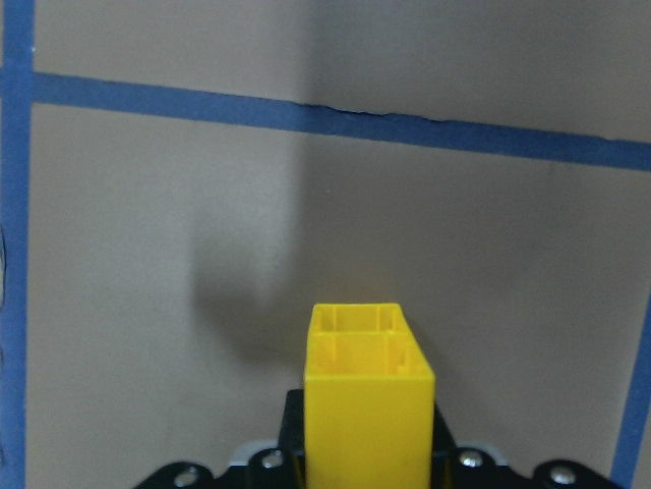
Question: Which one is closer up, the spot at (475, 459) or the spot at (320, 42)?
[a] the spot at (320, 42) [b] the spot at (475, 459)
Answer: [b] the spot at (475, 459)

Question: Between the spot at (475, 459) and the spot at (140, 151), what's the distance?
[a] 6 cm [b] 14 cm
Answer: [b] 14 cm

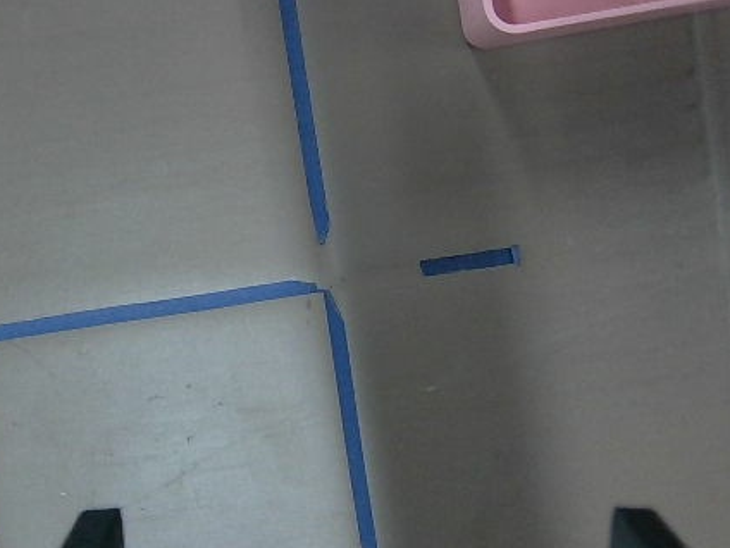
Question: Between the spot at (405, 323) and the spot at (86, 504), what's the distance?
[a] 33 cm [b] 49 cm [c] 71 cm [d] 23 cm
Answer: [d] 23 cm

